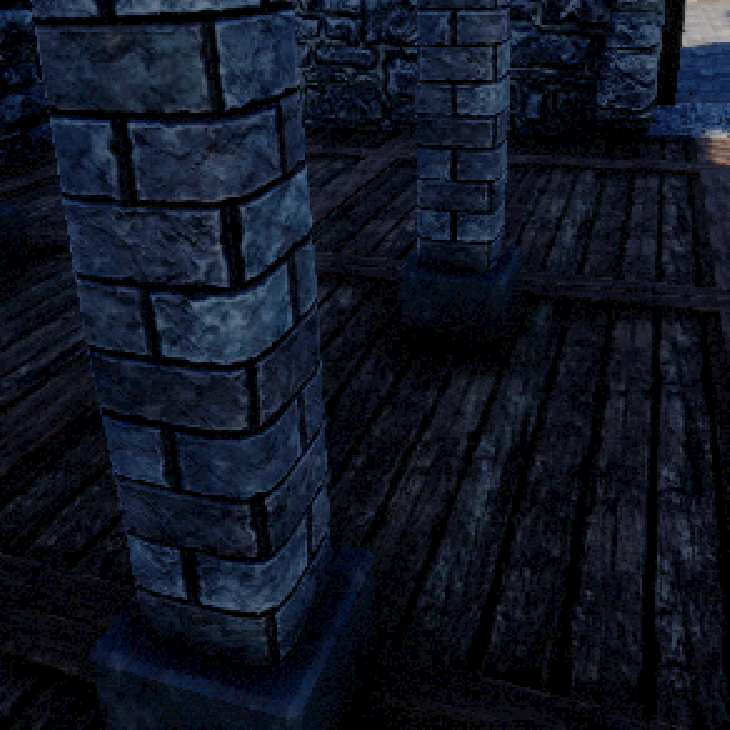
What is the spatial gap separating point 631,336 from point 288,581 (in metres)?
2.82

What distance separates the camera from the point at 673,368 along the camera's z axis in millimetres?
3787

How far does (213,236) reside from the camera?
1.37 m

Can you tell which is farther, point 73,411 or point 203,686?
point 73,411

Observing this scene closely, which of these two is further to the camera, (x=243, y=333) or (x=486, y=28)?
(x=486, y=28)

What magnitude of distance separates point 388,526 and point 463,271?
4.93 feet

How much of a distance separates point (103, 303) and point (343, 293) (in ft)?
10.6

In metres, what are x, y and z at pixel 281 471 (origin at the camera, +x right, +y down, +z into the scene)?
(-0.17, 0.21, 1.68)

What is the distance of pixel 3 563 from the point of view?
2719 millimetres

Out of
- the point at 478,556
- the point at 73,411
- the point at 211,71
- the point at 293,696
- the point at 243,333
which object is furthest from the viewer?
the point at 73,411

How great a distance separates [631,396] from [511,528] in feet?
3.52

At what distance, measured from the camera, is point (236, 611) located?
5.87 feet

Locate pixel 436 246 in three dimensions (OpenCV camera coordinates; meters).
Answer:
(0.35, -0.60, 3.88)

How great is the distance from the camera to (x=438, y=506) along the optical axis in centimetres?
296

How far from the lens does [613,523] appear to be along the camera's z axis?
2.84 metres

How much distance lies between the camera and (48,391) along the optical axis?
373 cm

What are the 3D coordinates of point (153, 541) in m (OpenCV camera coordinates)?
(-0.46, 0.37, 1.77)

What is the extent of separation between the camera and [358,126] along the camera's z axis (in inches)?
352

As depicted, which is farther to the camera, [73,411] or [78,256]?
[73,411]

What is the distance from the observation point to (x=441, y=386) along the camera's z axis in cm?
373

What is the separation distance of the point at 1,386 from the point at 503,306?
2443mm

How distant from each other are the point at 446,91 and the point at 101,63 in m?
2.48

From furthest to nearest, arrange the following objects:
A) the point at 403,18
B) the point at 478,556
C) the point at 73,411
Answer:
the point at 403,18 → the point at 73,411 → the point at 478,556
